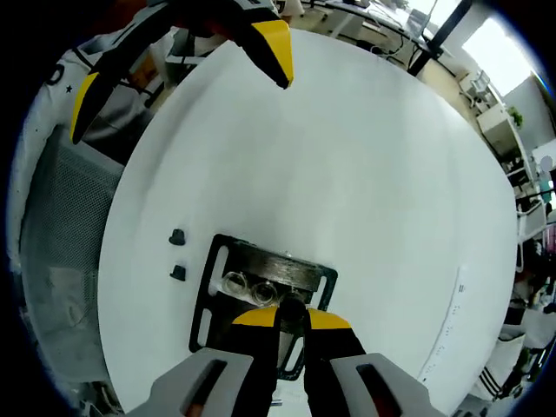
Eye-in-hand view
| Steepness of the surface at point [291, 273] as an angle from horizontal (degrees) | 7 |
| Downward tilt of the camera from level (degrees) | 78 |
